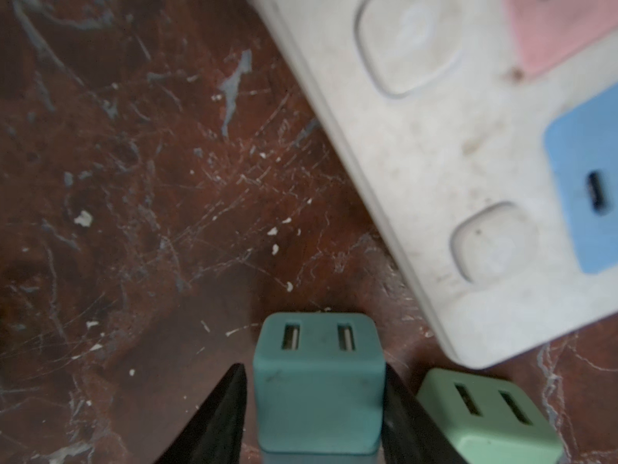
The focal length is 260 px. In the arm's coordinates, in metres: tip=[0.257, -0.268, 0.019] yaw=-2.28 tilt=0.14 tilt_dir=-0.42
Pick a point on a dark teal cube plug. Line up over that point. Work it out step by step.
Dark teal cube plug: at (316, 386)
Where the gripper would land: (310, 381)
Offset right in the image: about 0.003 m
Offset up in the image: about 0.017 m
Image right, in the arm's axes = (cos(yaw), sin(yaw)) = (cos(-2.28), sin(-2.28)) = (-0.651, -0.759)
Image up, in the arm's axes = (-sin(yaw), cos(yaw)) = (0.759, -0.651)
Move = offset right * image right + offset up * image up = 0.003 * (-0.651, -0.759) + 0.017 * (0.759, -0.651) = (0.011, -0.013) m
New position = tip + move = (0.257, -0.268) + (0.011, -0.013) = (0.268, -0.281) m
Distance to move = sqrt(0.011^2 + (-0.013)^2) = 0.017 m
Lined up before the move (within 0.02 m)? 0.017 < 0.02, so yes
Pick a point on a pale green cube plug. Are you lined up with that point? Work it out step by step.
Pale green cube plug: at (488, 418)
Where the gripper would land: (310, 381)
Offset right in the image: about 0.061 m
Offset up in the image: about -0.005 m
Image right, in the arm's axes = (cos(yaw), sin(yaw)) = (cos(-2.28), sin(-2.28)) = (-0.651, -0.759)
Image up, in the arm's axes = (-sin(yaw), cos(yaw)) = (0.759, -0.651)
Move = offset right * image right + offset up * image up = 0.061 * (-0.651, -0.759) + (-0.005) * (0.759, -0.651) = (-0.044, -0.043) m
New position = tip + move = (0.257, -0.268) + (-0.044, -0.043) = (0.213, -0.311) m
Distance to move = sqrt((-0.044)^2 + (-0.043)^2) = 0.062 m
Lined up (within 0.02 m)? 0.062 >= 0.02, so no
